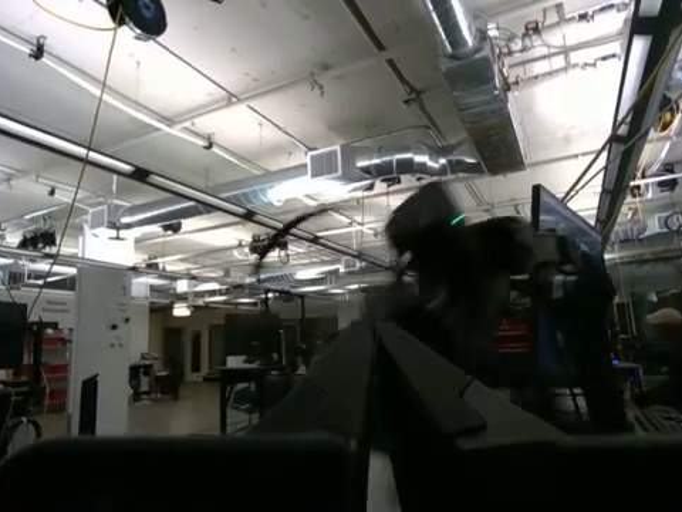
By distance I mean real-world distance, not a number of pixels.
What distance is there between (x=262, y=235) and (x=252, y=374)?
1.62 metres

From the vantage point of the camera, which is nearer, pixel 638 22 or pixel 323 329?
pixel 638 22

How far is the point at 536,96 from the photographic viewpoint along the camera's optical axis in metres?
3.10

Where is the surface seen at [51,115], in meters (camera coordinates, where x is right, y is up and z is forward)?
(-1.923, 0.930, 3.002)

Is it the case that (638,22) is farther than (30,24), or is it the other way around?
(30,24)

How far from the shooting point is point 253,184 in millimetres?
3810

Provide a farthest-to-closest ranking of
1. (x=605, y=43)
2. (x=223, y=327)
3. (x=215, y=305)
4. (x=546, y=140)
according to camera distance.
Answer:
(x=215, y=305)
(x=223, y=327)
(x=546, y=140)
(x=605, y=43)

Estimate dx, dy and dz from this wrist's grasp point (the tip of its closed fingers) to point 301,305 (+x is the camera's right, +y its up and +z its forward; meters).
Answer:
(-0.408, -0.480, 4.575)

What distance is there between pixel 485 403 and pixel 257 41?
9.404ft

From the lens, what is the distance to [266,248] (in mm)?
4831

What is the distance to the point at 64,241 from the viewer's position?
434.7 centimetres

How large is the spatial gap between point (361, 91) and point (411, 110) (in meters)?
0.45

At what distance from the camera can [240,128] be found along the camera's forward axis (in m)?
3.40

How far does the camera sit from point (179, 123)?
3259 millimetres

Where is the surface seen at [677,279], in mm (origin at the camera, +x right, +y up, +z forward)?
(3229, -226, 4438)

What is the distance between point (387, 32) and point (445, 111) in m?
0.93

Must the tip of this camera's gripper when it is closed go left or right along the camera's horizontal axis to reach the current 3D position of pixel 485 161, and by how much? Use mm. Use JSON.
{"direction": "right", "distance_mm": 1040}

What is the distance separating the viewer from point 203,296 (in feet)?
15.46

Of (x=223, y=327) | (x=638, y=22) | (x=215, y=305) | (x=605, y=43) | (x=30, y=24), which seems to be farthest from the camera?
(x=215, y=305)

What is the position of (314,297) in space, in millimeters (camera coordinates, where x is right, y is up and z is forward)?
(-271, -429, 4710)

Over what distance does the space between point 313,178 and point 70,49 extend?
1741mm

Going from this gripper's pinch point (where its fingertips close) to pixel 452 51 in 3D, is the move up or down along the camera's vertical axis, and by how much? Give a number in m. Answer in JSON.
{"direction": "up", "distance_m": 1.051}

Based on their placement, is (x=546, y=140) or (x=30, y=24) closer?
(x=30, y=24)

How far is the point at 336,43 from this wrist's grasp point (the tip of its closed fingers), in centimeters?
283.5

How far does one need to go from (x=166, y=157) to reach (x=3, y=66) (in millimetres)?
1265

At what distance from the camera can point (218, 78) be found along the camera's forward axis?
286.5 centimetres

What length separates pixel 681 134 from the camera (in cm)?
366.9
